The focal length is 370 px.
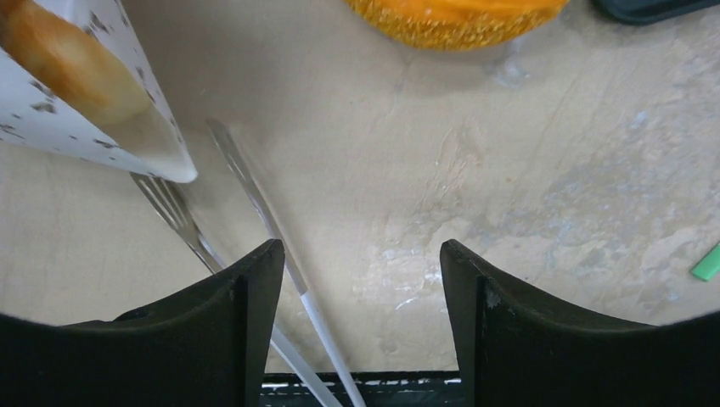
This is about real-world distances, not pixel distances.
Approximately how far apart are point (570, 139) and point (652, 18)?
97mm

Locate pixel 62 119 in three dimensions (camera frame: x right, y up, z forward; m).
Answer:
(-0.156, 0.045, 0.186)

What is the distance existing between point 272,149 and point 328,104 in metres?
0.056

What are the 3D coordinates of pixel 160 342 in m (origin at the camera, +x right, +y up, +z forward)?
(-0.034, -0.022, 0.059)

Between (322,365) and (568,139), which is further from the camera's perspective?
(322,365)

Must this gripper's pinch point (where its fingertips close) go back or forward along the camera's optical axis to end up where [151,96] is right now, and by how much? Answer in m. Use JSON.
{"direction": "forward", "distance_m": 0.054}

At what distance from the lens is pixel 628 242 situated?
0.967 feet

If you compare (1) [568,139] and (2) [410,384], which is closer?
(1) [568,139]

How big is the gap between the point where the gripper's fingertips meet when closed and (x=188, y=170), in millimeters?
142

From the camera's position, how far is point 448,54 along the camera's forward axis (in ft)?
0.908

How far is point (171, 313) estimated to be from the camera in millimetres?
76

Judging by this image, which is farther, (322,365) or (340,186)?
(322,365)

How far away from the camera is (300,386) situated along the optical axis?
1.034 feet

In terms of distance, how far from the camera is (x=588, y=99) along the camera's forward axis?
0.280 m

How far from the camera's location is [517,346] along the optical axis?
0.246ft

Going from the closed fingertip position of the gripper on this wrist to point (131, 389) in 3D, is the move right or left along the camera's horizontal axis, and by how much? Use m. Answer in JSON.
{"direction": "left", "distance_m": 0.036}

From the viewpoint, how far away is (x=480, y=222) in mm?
295

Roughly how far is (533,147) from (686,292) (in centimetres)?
17.9

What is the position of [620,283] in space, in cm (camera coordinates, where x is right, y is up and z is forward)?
(21.0, -6.2, 30.0)

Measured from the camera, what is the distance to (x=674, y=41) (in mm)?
272

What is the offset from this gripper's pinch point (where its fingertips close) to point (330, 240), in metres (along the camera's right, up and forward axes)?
(-0.028, -0.010, 0.149)

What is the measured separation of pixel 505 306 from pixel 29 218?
0.380 m

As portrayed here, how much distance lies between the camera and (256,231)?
0.299 meters

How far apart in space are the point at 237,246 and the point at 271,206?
4.4 centimetres

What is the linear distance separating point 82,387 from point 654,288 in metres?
0.376
